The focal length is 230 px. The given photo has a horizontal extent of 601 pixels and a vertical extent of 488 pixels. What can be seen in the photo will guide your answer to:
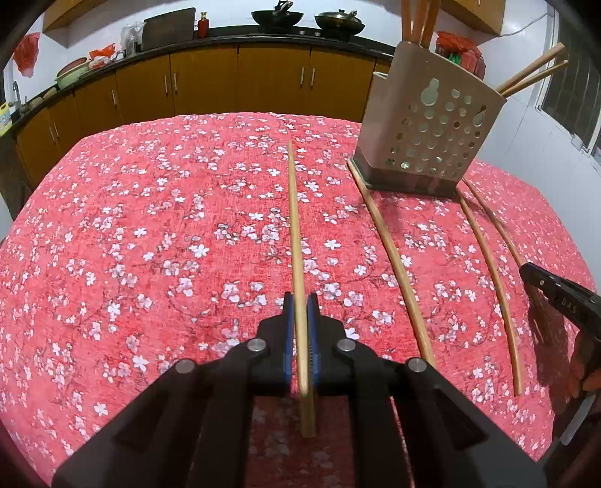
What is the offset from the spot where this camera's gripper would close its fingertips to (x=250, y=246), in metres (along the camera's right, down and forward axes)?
(-0.032, -0.034, 0.022)

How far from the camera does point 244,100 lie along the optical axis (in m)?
1.082

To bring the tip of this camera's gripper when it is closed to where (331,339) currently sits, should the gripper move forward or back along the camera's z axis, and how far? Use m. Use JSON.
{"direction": "back", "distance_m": 0.046}

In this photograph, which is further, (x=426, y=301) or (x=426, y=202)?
(x=426, y=202)

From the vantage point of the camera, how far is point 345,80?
3.438 ft

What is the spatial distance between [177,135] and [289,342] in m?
0.289

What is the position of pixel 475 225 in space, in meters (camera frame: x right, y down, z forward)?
(0.193, -0.021, 0.199)

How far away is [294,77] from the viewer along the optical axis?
101.4cm

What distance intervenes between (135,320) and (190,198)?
0.110 meters

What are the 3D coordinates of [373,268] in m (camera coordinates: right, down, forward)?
(0.051, 0.017, 0.153)

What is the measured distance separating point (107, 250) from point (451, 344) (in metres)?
0.256

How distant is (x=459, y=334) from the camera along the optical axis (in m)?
0.125

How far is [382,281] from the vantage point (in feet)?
0.483

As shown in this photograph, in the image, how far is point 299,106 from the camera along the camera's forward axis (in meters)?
1.160

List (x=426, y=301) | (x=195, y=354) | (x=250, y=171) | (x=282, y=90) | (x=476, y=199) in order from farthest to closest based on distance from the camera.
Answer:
1. (x=282, y=90)
2. (x=476, y=199)
3. (x=250, y=171)
4. (x=426, y=301)
5. (x=195, y=354)

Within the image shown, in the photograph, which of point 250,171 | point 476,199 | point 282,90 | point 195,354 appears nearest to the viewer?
point 195,354

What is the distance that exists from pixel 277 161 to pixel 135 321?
0.191 meters

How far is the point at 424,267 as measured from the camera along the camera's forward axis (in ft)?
0.521

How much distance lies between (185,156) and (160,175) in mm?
39

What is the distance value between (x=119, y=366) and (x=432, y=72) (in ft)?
0.939

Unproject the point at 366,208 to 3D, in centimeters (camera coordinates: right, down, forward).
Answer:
(5.8, -3.2, 19.3)

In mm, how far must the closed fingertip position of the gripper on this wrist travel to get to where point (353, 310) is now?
33

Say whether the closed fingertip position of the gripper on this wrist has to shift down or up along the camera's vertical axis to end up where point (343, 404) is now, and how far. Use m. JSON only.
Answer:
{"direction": "down", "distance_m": 0.047}

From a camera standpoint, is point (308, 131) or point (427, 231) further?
point (308, 131)

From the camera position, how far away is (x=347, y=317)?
12.9 centimetres

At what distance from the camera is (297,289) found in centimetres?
12.5

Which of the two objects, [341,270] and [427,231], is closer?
[341,270]
